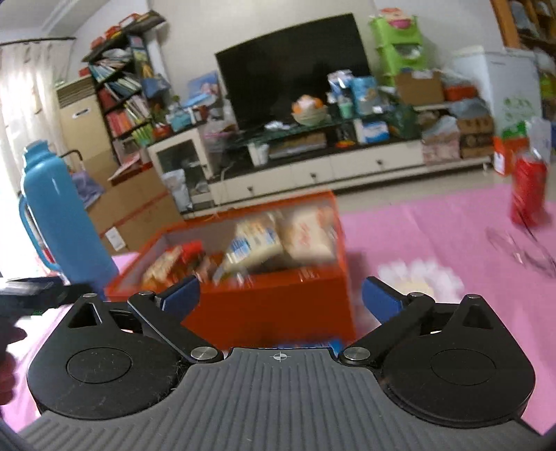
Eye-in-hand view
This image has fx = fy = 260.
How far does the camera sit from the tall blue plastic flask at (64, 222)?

37.5 cm.

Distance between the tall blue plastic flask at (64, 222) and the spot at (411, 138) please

158.2 cm.

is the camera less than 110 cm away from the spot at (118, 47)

No.

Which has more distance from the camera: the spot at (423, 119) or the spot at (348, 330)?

The spot at (423, 119).

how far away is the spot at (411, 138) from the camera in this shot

132.8 cm.

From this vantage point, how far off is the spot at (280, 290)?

20.8 cm.

